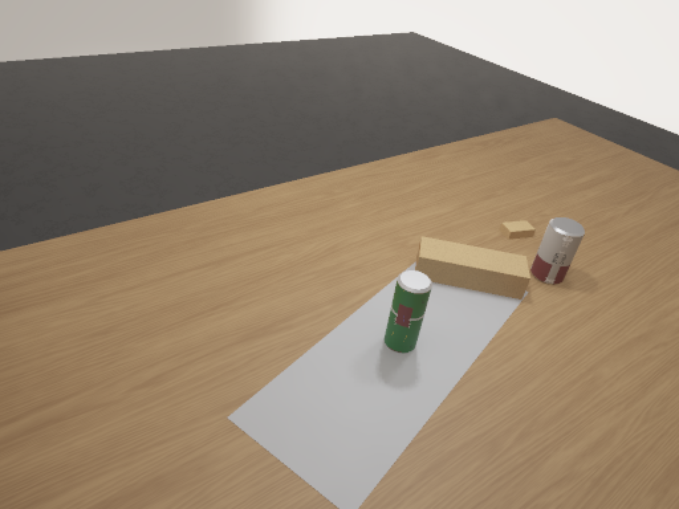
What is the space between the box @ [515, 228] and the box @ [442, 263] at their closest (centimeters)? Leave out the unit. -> 13.9
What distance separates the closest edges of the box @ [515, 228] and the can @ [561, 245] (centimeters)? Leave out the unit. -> 9.8
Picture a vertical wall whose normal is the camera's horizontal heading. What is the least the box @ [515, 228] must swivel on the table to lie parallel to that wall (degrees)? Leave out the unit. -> 18
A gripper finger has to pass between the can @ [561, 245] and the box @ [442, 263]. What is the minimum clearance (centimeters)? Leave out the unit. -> 3.2
